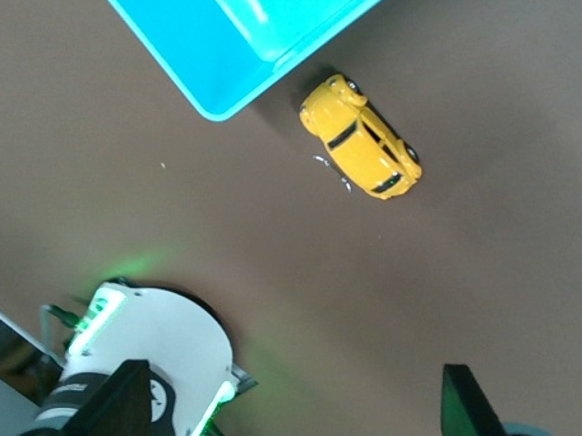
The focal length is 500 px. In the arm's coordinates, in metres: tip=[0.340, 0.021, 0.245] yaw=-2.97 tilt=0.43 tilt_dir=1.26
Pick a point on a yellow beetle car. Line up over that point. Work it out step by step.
Yellow beetle car: pixel (368, 151)
Going straight down, the gripper lands at: (376, 153)
Error right in the picture ≈ -0.006 m
Error up in the picture ≈ 0.002 m
Picture right, in the arm's axes = (cos(yaw), sin(yaw)) = (cos(-2.97), sin(-2.97)) = (-0.985, -0.171)
Picture up, in the arm's axes = (-sin(yaw), cos(yaw)) = (0.171, -0.985)
Move = error right * picture right + error up * picture up = -0.006 * (-0.985, -0.171) + 0.002 * (0.171, -0.985) = (0.006, -0.001) m
New position = tip + move = (0.340, 0.021) + (0.006, -0.001) = (0.346, 0.020) m
Length of the move = sqrt(0.006^2 + (-0.001)^2) = 0.006 m
Lined up before moving (within 0.02 m)? 0.006 < 0.02, so yes
